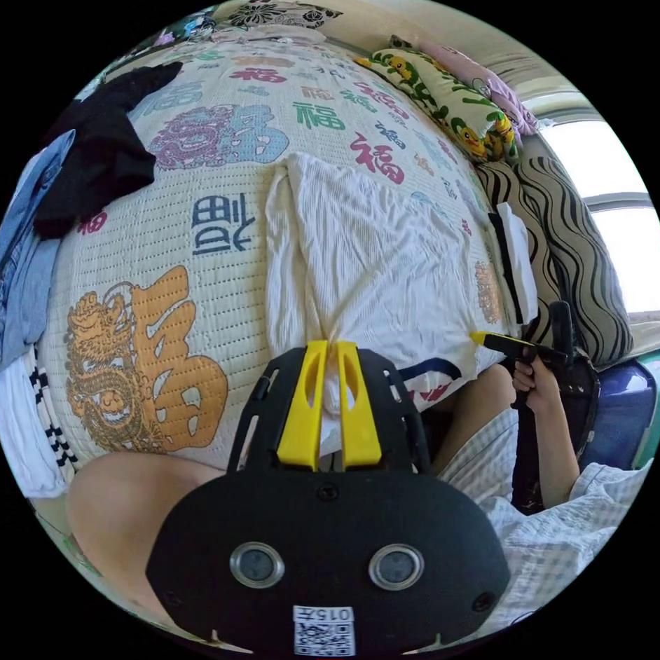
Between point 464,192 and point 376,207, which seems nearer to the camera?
point 376,207

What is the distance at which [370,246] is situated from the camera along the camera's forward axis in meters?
0.25

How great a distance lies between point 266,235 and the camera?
197 mm

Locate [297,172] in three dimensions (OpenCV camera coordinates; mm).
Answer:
(-44, -209, 212)

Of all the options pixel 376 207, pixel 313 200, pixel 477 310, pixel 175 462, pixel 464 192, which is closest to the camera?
pixel 175 462

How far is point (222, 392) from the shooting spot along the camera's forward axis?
0.561 ft

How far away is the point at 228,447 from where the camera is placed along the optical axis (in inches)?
6.63

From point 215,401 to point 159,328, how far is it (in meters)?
0.09

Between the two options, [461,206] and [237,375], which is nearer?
[237,375]

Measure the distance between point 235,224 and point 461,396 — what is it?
0.61 metres

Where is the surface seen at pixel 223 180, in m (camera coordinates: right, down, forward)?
(-0.128, -0.179, 0.175)

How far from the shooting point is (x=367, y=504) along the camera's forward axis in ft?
0.13

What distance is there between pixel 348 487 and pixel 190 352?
18.2 centimetres

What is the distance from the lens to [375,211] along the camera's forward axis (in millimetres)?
267

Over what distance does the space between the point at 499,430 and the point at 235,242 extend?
598 millimetres

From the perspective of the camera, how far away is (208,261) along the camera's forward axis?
0.560ft

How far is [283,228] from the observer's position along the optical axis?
20.5 centimetres

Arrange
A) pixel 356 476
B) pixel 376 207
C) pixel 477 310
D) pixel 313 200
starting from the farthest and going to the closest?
pixel 477 310 → pixel 376 207 → pixel 313 200 → pixel 356 476

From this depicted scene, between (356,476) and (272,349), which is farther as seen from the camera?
(272,349)

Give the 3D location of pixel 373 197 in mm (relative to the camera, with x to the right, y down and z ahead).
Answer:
(69, -212, 269)

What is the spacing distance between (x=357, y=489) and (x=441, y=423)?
1.870ft

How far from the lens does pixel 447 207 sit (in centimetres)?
38.7

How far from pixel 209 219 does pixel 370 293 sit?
208 mm
